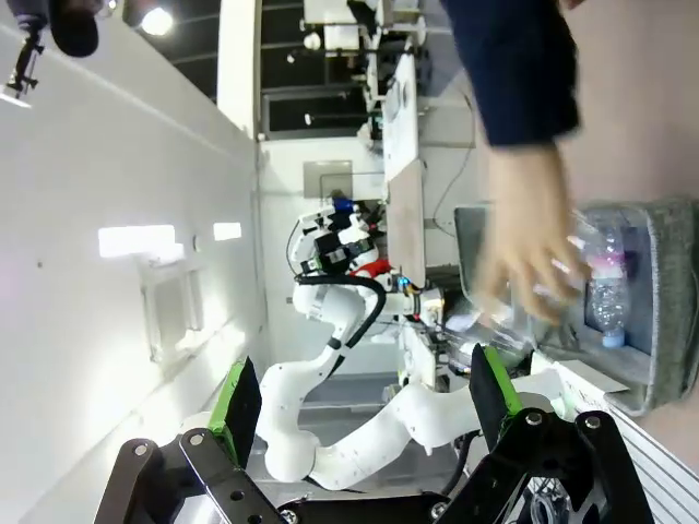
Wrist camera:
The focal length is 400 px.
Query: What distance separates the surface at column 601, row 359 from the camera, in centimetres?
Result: In this image, the depth of the surface at column 601, row 359 is roughly 47 centimetres.
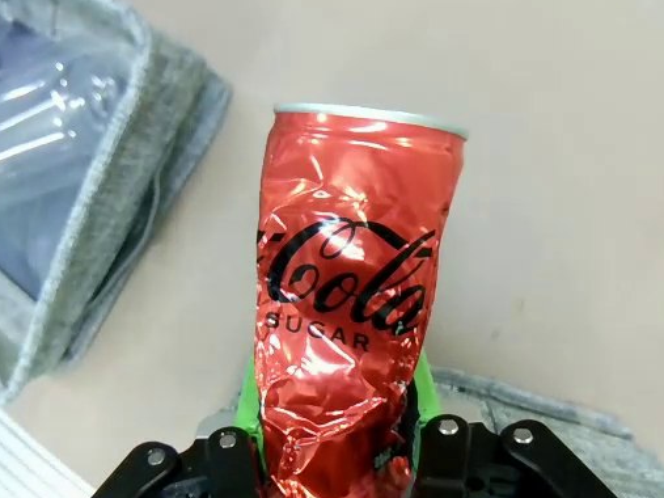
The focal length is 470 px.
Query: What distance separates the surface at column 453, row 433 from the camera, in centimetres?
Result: In this image, the depth of the surface at column 453, row 433 is roughly 10 centimetres.
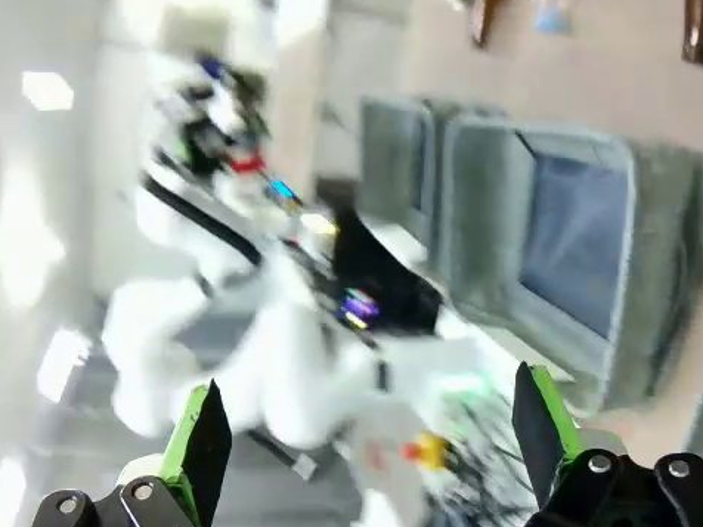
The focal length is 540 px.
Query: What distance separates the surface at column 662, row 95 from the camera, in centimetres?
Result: In this image, the depth of the surface at column 662, row 95 is roughly 41 centimetres.
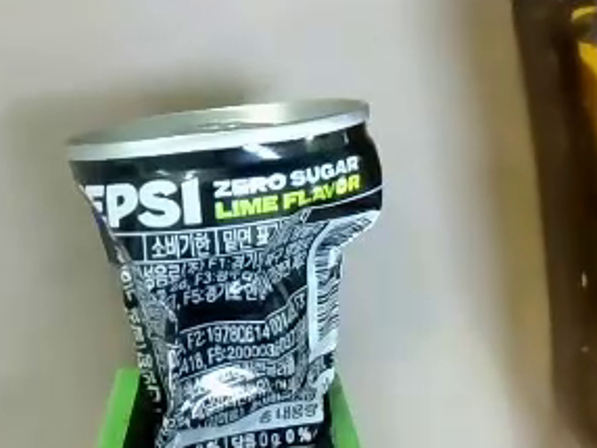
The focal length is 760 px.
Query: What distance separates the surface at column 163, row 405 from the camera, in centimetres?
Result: In this image, the depth of the surface at column 163, row 405 is roughly 12 centimetres.
